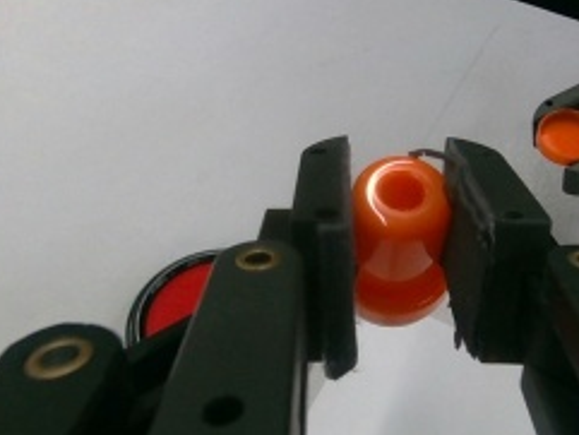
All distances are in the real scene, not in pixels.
Between the spot at 166,27 and the spot at 109,150, what's the distance?
12.4 cm.

Give me the depth of the spot at 166,27.
36.2 cm.

Distance of the spot at 347,207 from camera < 13 cm? Reply YES or NO.
YES.

